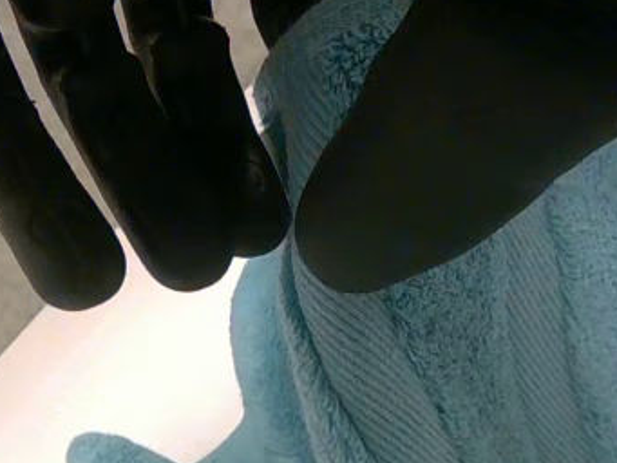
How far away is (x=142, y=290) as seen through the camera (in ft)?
1.968

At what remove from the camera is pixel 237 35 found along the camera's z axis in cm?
81.0

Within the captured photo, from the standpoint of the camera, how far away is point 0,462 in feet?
1.743

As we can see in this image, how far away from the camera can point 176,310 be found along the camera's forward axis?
0.527 metres

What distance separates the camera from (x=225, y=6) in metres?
0.799

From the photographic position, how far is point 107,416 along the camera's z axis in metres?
0.475

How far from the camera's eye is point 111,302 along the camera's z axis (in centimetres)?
62.2
